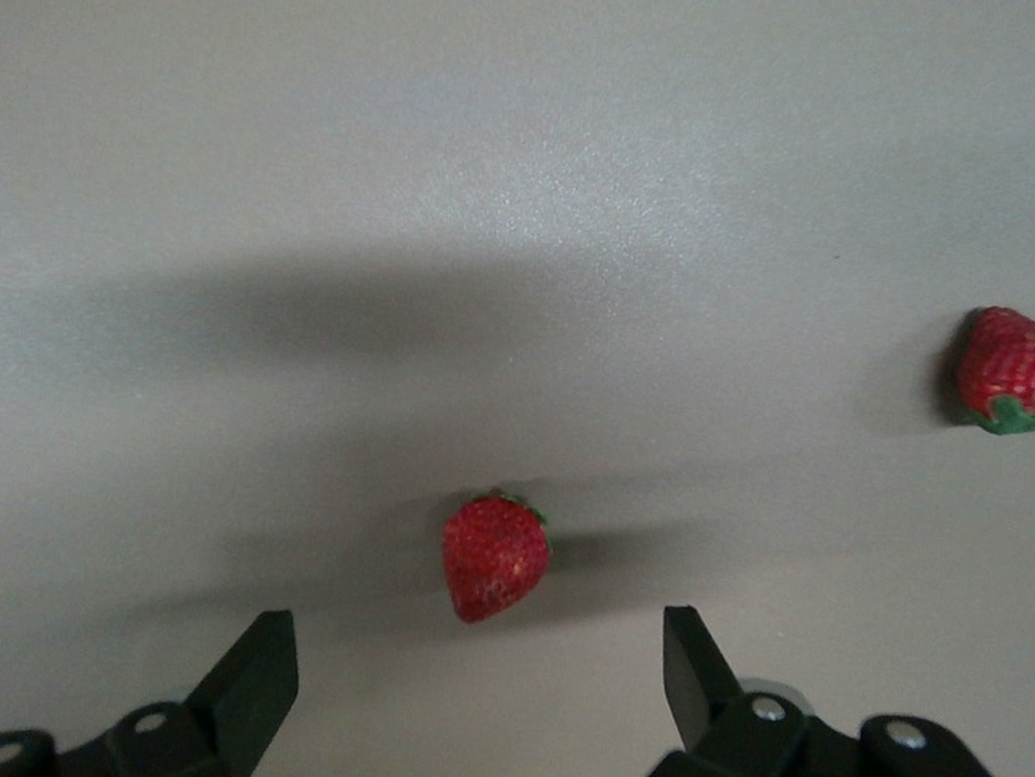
Query: Would the strawberry at 494,541 make it through a 6 cm-wide passage?
Result: Yes
